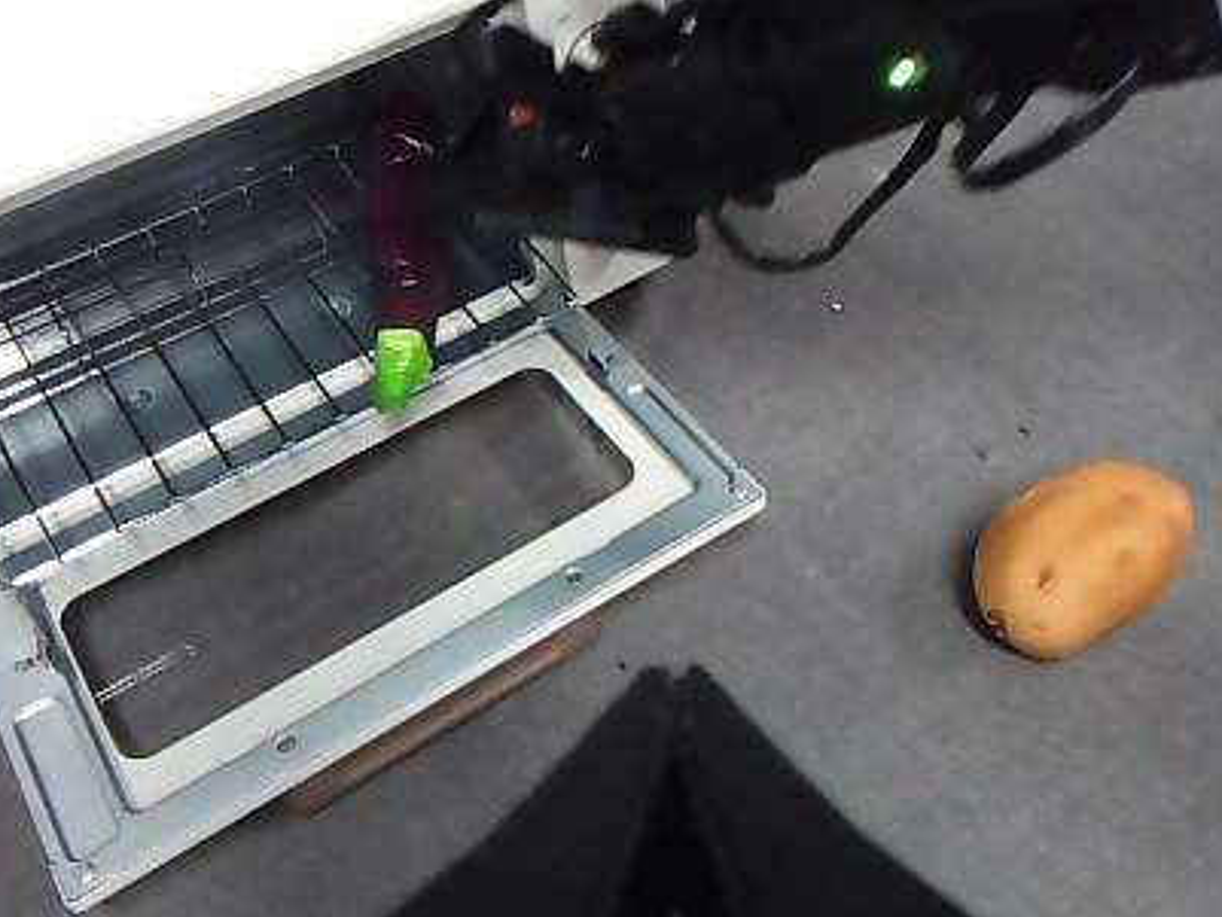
* **the potato at pixel (1086, 546) estimated length:** 9.1 cm.
* **the potato at pixel (1086, 546) span across:** 6.0 cm.
* **range to the green cap at pixel (400, 357):** 53.7 cm.
* **the potato at pixel (1086, 546) distance to camera:** 51.9 cm.
